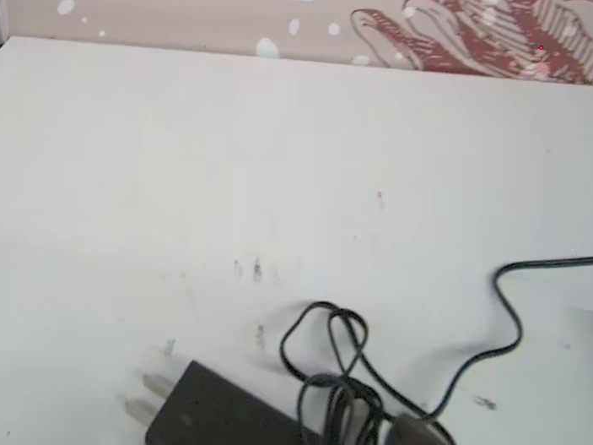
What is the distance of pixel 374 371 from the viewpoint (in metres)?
0.27

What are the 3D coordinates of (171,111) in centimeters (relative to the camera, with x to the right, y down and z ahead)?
(-8.4, -7.0, 38.9)

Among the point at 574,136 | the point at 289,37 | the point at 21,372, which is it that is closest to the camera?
the point at 21,372

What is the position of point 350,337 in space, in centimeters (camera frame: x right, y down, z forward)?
(1.9, 4.4, 27.8)

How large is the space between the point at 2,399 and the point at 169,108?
224mm

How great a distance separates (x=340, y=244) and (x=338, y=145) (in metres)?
0.08

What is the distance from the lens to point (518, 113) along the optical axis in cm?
43.4

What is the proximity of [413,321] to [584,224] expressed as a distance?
0.391ft

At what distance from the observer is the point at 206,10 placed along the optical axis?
47.9cm

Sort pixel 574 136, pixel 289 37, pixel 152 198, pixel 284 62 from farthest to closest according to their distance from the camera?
pixel 289 37 → pixel 284 62 → pixel 574 136 → pixel 152 198

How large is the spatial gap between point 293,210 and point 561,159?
166 millimetres

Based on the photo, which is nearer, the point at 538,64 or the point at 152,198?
the point at 152,198

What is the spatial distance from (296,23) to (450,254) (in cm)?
24.1

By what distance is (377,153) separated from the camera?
15.06 inches

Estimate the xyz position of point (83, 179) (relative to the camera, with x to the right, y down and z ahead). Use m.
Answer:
(-0.123, -0.022, 0.324)

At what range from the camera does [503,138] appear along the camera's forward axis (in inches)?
16.09

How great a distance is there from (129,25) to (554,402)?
38.4 centimetres

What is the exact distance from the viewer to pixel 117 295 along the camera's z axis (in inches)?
10.57

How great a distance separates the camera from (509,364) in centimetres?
28.5

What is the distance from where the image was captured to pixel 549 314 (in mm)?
310

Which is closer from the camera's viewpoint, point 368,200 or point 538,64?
point 368,200

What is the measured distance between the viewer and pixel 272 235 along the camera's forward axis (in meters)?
0.32
